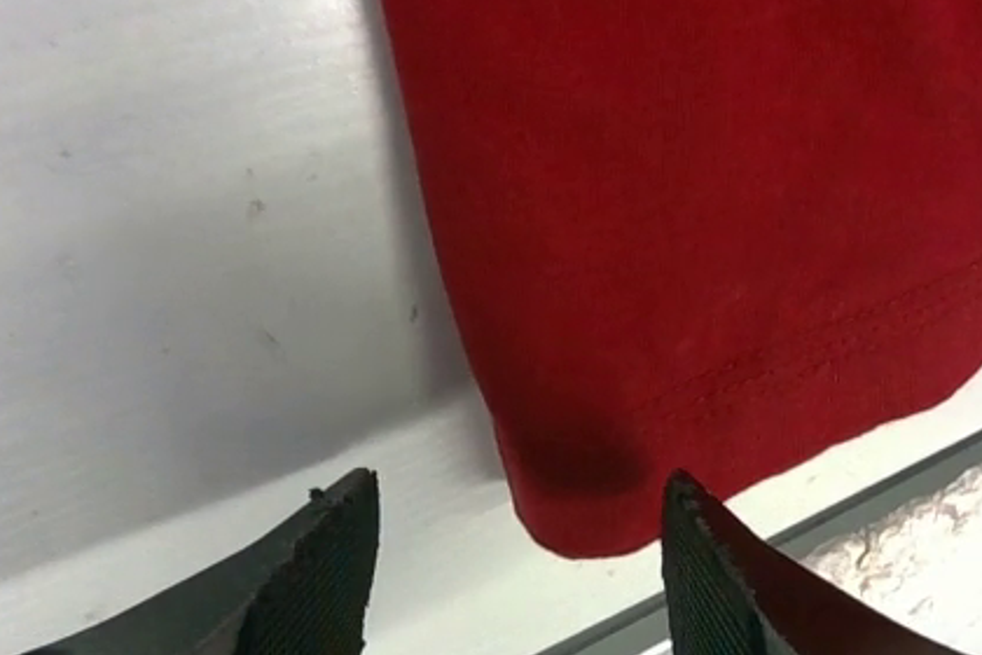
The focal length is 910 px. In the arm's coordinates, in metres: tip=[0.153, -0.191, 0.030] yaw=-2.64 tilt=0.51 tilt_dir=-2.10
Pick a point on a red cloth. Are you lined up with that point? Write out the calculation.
Red cloth: pixel (796, 104)
Going straight down, the gripper lands at: (448, 437)
Error right in the image ≈ 0.059 m
Error up in the image ≈ 0.058 m
Image right, in the arm's axes = (cos(yaw), sin(yaw)) = (cos(-2.64), sin(-2.64)) = (-0.877, -0.481)
Image up, in the arm's axes = (-sin(yaw), cos(yaw)) = (0.481, -0.877)
Move = error right × image right + error up × image up = 0.059 × (-0.877, -0.481) + 0.058 × (0.481, -0.877) = (-0.024, -0.079) m
New position = tip + move = (0.153, -0.191) + (-0.024, -0.079) = (0.129, -0.270) m
Length of the move = √((-0.024)² + (-0.079)²) = 0.083 m
Lined up (within 0.02 m)? 0.083 ≥ 0.02, so no
